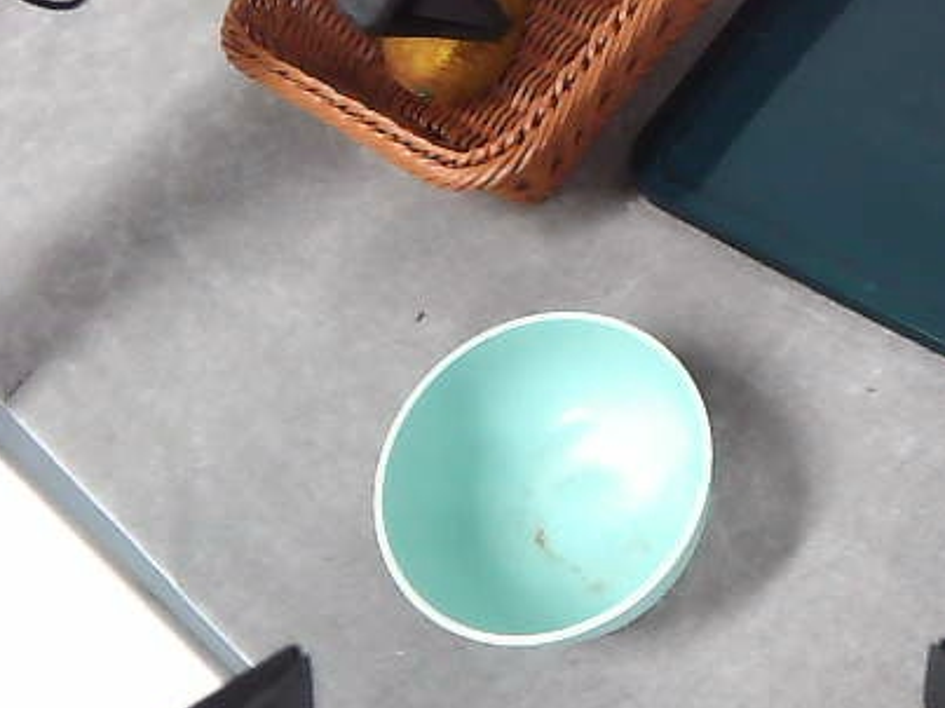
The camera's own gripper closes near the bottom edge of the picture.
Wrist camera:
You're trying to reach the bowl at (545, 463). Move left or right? Left.
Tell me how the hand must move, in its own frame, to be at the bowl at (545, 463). 29 mm left, 91 mm down, 273 mm forward.
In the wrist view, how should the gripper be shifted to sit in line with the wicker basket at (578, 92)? 16 mm left, 43 mm up.
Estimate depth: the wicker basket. 412 mm.
